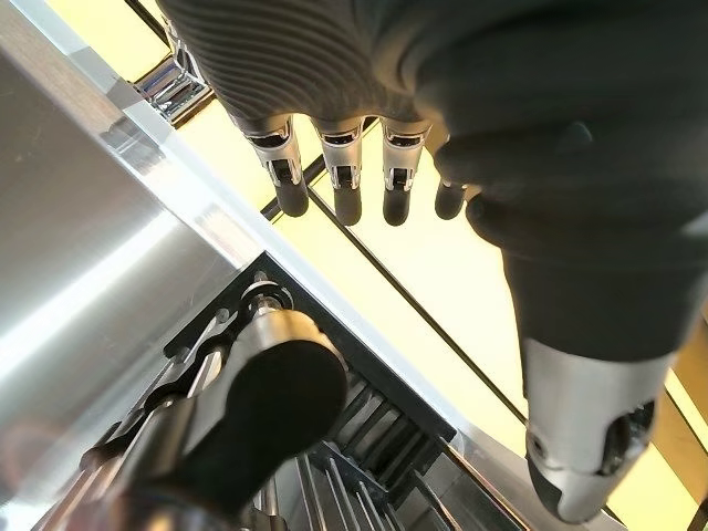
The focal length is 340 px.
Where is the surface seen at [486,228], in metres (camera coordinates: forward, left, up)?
(0.065, -0.023, 0.011)

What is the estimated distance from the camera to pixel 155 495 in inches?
1.94

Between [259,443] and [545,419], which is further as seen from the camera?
[545,419]

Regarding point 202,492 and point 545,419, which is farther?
point 545,419

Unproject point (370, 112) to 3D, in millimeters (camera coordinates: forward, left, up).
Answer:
(86, -2, 43)

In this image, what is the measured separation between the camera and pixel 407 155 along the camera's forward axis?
0.146 meters

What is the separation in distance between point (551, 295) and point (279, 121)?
0.293 feet

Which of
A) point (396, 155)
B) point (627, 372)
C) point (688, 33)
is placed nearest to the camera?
point (688, 33)

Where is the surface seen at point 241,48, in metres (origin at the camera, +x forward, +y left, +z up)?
(0.070, 0.024, 0.048)

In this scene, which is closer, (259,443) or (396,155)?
(259,443)

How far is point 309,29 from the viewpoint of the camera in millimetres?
63

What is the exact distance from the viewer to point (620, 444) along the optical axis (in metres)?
0.069

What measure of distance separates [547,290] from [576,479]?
0.158ft

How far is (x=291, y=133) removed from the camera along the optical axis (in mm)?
132

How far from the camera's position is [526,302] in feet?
0.214

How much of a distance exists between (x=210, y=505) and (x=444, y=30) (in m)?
0.076

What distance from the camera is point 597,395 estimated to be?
0.211ft

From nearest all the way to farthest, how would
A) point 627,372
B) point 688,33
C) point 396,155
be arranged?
1. point 688,33
2. point 627,372
3. point 396,155

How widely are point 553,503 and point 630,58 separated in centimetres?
9.3

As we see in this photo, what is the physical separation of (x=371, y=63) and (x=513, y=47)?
2.8 cm

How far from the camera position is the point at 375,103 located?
0.270ft

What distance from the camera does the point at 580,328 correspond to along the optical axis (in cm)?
6.0
